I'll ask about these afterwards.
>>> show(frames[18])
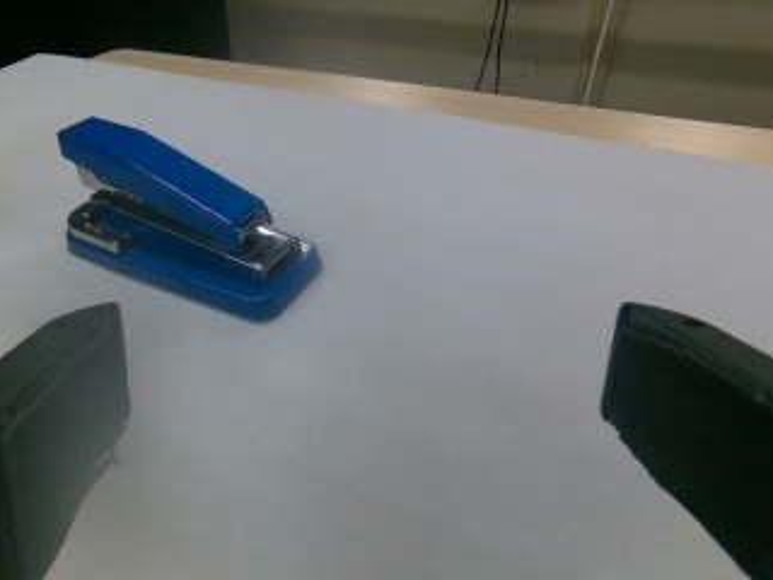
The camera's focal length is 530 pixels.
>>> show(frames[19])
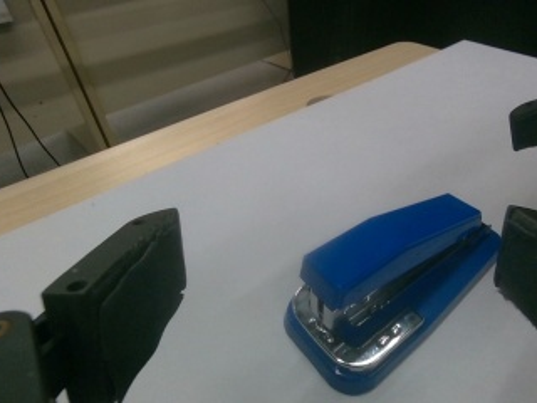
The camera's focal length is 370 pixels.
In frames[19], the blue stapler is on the right.
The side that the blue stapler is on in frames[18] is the left.
